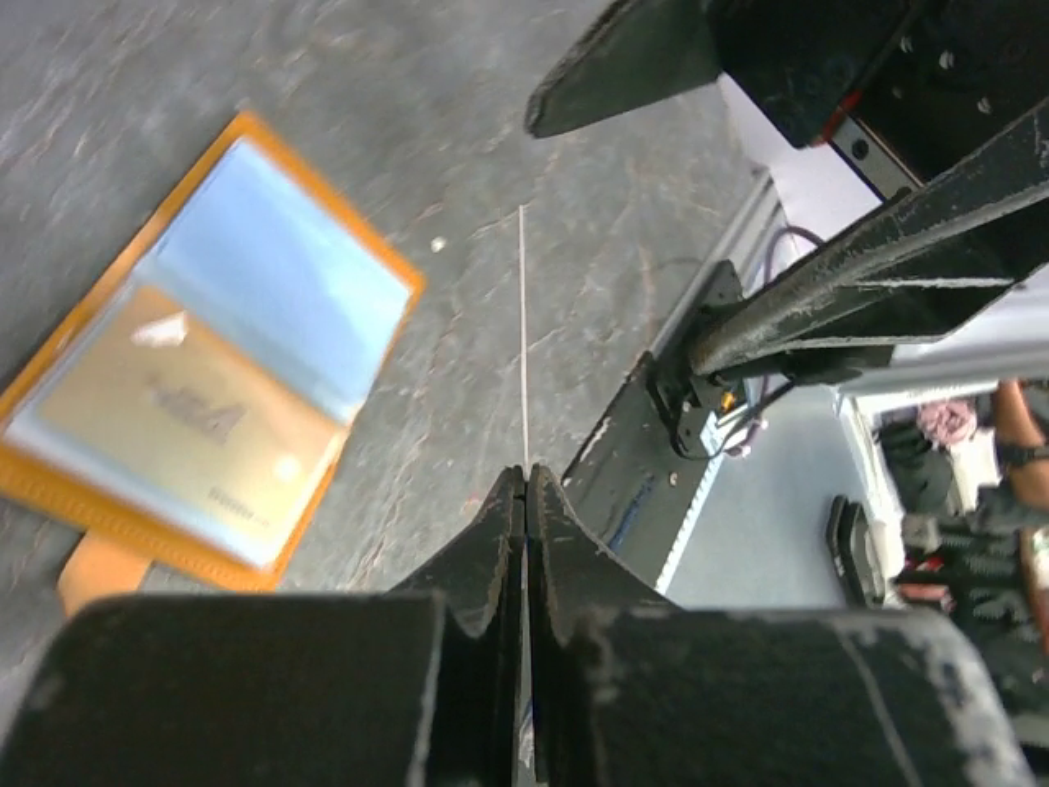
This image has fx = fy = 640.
Input: How much is the width of the gold credit card at 158,397?
Output: 2.2 inches
Input: What's the biggest dimension of the gold credit card at 158,397?
Output: 3.5 inches
